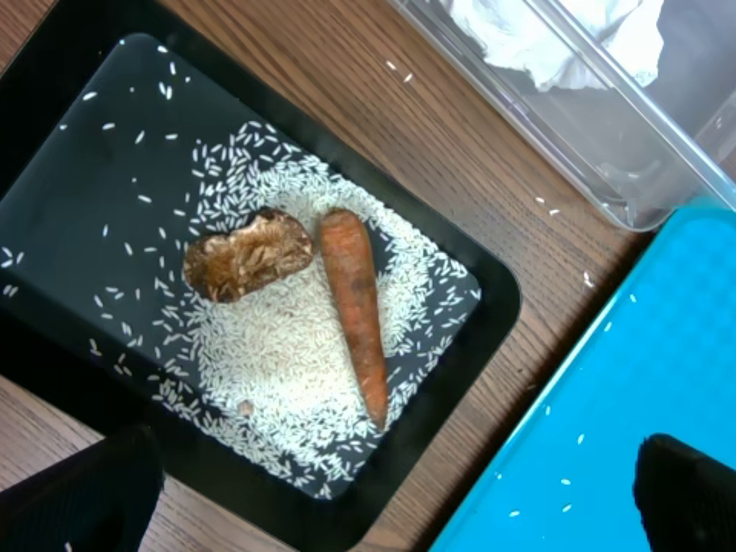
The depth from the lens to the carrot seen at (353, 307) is 0.268 m.
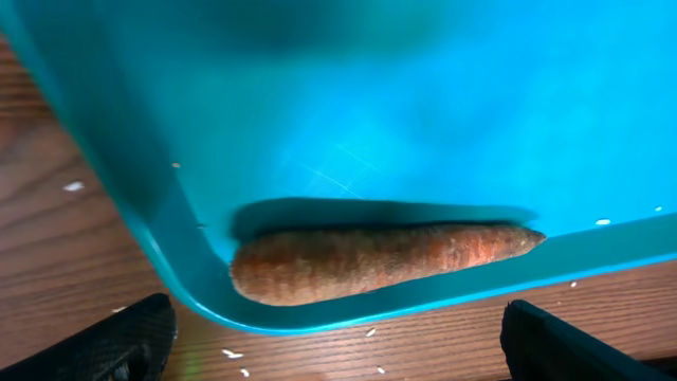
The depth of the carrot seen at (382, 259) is 0.125 m.
